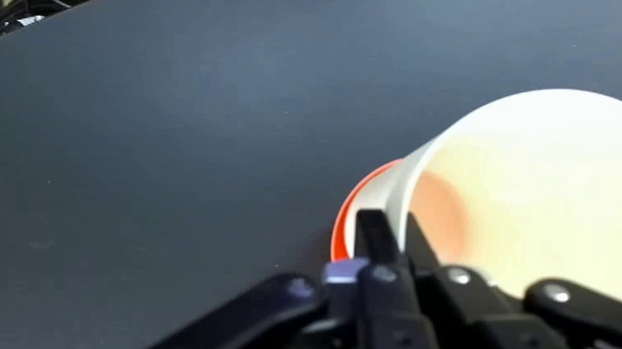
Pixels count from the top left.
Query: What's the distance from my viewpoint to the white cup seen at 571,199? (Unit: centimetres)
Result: 21.3 centimetres
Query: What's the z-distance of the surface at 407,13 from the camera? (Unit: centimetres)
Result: 44.5 centimetres
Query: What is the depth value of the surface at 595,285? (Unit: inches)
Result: 8.2 inches
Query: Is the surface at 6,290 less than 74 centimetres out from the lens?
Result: Yes
